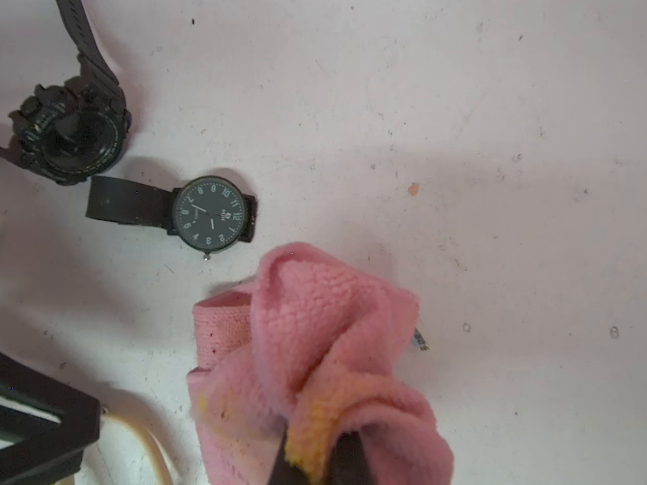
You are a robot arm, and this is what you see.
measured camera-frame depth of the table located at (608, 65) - 22 cm.
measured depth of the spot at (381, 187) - 21 cm.
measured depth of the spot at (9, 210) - 22 cm.
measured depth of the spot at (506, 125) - 21 cm.
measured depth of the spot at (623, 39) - 22 cm.
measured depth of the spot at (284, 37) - 23 cm.
